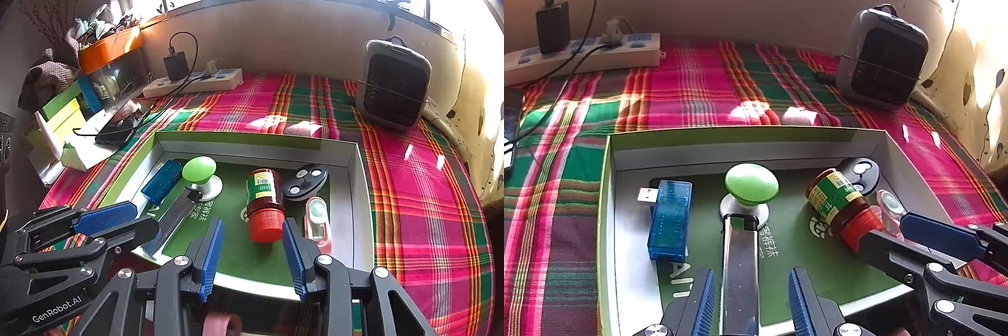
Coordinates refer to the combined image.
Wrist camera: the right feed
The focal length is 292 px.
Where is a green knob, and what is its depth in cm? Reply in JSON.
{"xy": [751, 184], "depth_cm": 17.7}
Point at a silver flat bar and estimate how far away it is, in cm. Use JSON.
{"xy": [739, 277], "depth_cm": 15.8}
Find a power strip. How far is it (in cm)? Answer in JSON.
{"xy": [576, 57], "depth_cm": 28.8}
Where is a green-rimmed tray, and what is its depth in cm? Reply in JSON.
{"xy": [604, 239], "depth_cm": 13.9}
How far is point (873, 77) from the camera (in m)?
0.334
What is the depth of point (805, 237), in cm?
19.7
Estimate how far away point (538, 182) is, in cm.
18.3
